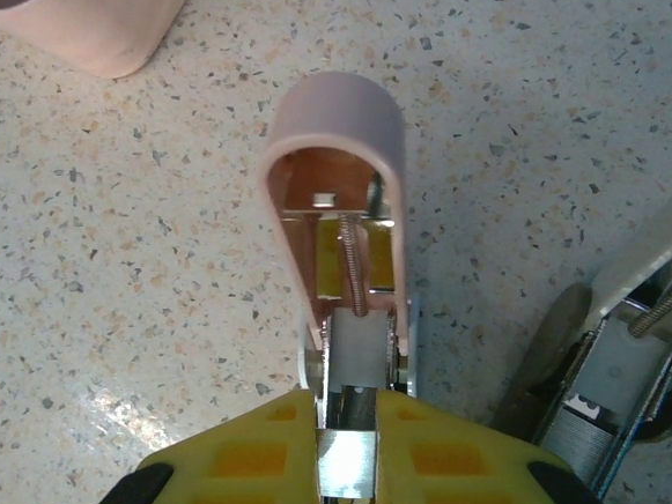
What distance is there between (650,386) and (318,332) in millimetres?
70

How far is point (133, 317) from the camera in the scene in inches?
5.54

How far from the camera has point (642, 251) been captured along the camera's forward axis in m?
0.081

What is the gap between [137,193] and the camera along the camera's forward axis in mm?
147

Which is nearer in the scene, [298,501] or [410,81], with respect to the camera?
[298,501]

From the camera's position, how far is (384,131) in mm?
63

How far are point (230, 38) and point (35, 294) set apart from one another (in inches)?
4.19

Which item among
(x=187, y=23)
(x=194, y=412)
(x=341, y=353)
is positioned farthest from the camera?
(x=187, y=23)

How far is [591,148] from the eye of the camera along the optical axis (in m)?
0.122

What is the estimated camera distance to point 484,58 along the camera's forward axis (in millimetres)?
132

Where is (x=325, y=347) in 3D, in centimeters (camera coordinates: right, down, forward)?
(-0.2, 2.2, 10.4)

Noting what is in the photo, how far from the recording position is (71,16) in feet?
0.389

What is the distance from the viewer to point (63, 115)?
6.24 inches

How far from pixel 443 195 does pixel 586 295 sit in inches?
1.82

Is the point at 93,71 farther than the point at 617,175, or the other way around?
the point at 93,71

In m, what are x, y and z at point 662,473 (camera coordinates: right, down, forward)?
(0.078, 0.053, 0.107)

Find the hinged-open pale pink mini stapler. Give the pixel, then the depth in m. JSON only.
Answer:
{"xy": [338, 185], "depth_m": 0.070}

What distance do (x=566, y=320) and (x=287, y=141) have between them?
2.92 inches
